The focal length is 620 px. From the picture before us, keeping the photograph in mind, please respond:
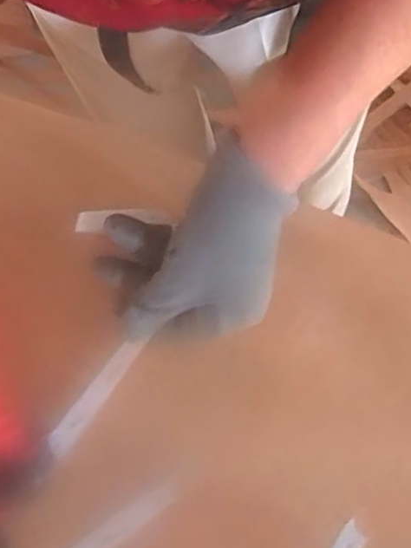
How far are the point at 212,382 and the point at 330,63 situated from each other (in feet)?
0.690

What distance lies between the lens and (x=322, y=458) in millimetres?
381

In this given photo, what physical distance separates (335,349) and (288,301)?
0.043 m

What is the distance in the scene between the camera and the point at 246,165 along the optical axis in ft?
1.080

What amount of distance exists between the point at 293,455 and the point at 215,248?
13.7 cm

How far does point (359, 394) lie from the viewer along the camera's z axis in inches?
15.28

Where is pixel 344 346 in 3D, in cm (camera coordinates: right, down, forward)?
(8.8, 4.5, 40.2)

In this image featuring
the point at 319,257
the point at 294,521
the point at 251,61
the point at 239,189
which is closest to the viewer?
the point at 239,189

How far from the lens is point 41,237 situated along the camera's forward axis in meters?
0.439

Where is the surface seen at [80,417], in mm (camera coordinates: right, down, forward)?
(-73, 82, 371)

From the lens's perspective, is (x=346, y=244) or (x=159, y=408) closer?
(x=159, y=408)

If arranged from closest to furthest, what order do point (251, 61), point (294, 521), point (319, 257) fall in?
point (294, 521)
point (319, 257)
point (251, 61)

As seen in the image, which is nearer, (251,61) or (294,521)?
(294,521)

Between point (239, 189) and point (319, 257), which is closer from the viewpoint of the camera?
point (239, 189)

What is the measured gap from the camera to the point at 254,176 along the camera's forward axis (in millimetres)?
330

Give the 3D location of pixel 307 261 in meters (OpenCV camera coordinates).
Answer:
(0.070, -0.009, 0.430)

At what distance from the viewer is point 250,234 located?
339 mm

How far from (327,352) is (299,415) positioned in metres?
0.043

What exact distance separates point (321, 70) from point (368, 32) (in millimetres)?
30

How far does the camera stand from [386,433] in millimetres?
377

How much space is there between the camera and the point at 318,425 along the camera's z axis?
0.388m

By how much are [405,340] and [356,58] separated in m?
0.185

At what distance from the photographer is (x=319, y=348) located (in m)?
0.405
